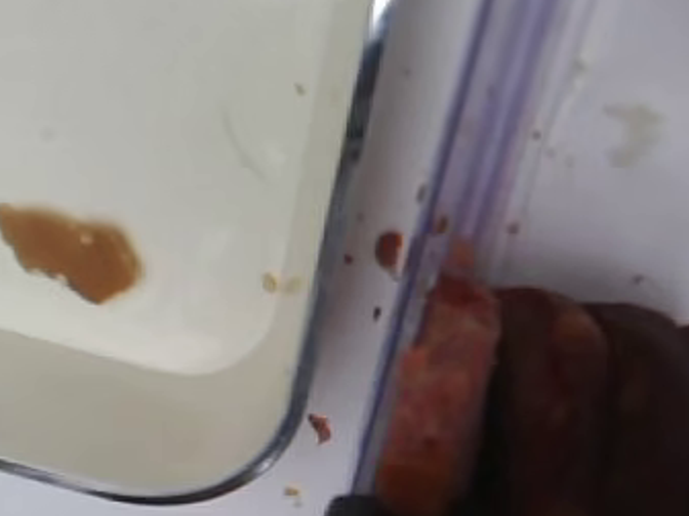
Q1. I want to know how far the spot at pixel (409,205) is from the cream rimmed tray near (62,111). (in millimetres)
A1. Roughly 58 millimetres.

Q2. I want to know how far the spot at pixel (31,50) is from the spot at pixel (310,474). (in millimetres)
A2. Roughly 91 millimetres.

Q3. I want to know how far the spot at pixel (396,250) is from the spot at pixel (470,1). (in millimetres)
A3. Roughly 43 millimetres.

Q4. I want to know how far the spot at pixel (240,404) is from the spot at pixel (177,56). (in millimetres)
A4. Roughly 60 millimetres.

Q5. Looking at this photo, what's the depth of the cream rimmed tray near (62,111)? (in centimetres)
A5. It's 17 centimetres away.

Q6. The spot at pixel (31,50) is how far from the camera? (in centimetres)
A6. 16 centimetres.

